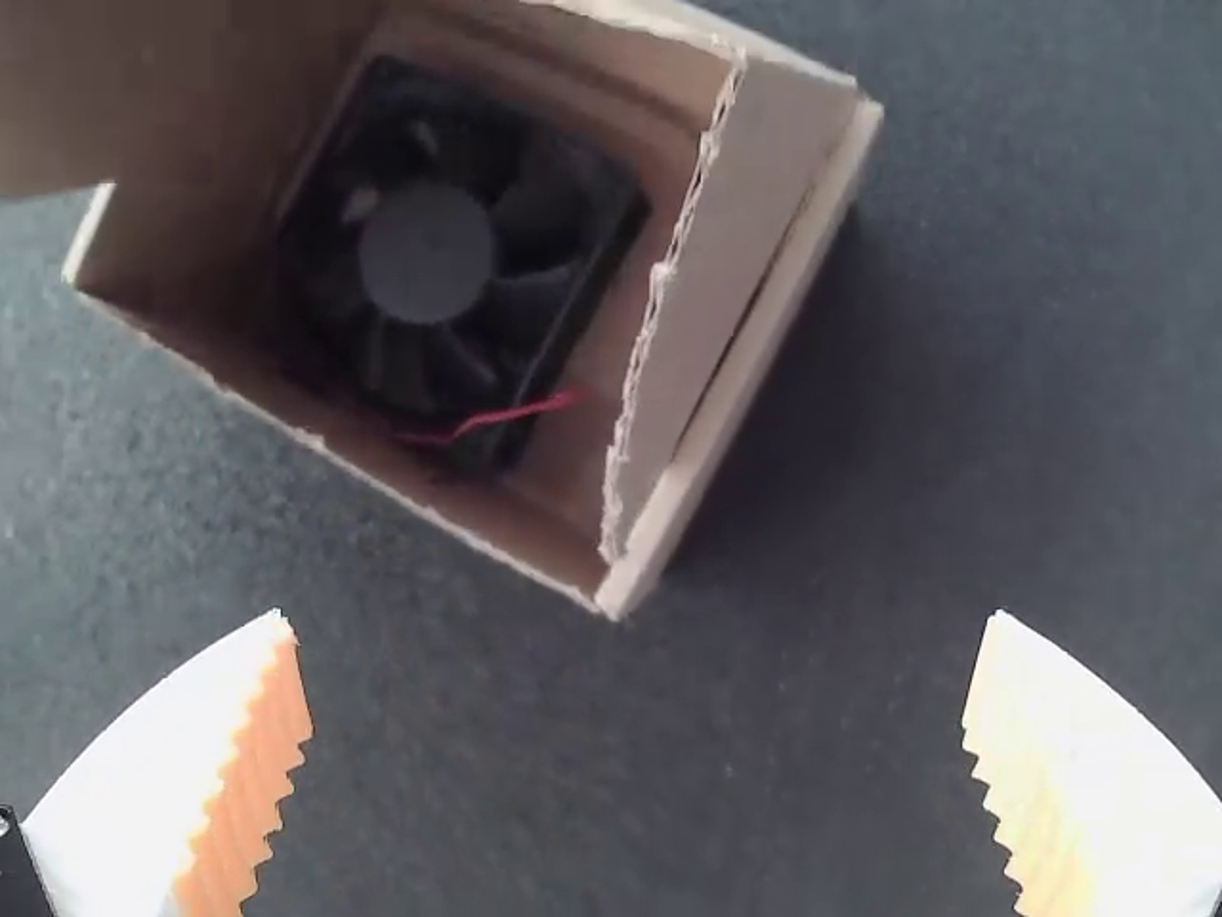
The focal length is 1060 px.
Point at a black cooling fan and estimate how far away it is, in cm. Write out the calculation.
Position in the image: (455, 237)
Edges: (366, 402), (520, 112)
Apparent size = √((520 - 366)² + (402 - 112)²) = 328 px
Actual size ≈ 9.9 cm
Distance from the camera = focal length × actual size / apparent size = 1060 × 9.9 / 328 = 32.0 cm
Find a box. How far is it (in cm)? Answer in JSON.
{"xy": [197, 106], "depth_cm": 25.5}
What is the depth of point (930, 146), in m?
0.298
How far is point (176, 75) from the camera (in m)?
0.239
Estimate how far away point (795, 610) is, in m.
0.308
